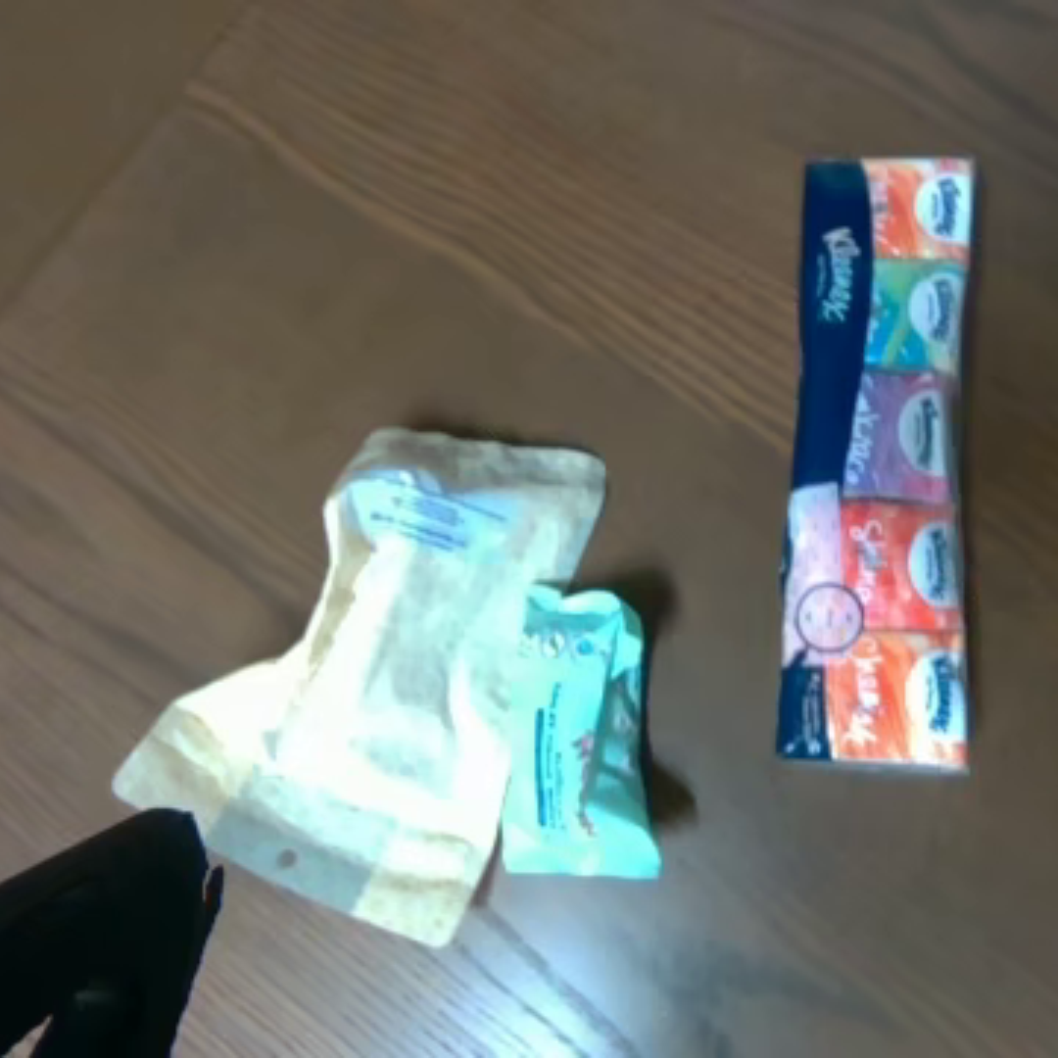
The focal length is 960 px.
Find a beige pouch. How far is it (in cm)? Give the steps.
Pixel: (330, 759)
Edges: (276, 880), (459, 440)
Span in the image = sqrt((459 - 276)^2 + (880 - 440)^2) = 477 px
True span: about 20.8 cm
Depth = focal length * true span / span in the image = 960 * 20.8 / 477 = 41.9 cm
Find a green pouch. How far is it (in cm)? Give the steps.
Pixel: (577, 833)
Edges: (581, 595), (581, 874)
Span in the image = 874 - 595 = 279 px
True span: about 11.8 cm
Depth = focal length * true span / span in the image = 960 * 11.8 / 279 = 40.6 cm
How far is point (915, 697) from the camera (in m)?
0.375
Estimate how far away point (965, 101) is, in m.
0.493
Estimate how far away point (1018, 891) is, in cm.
41.0
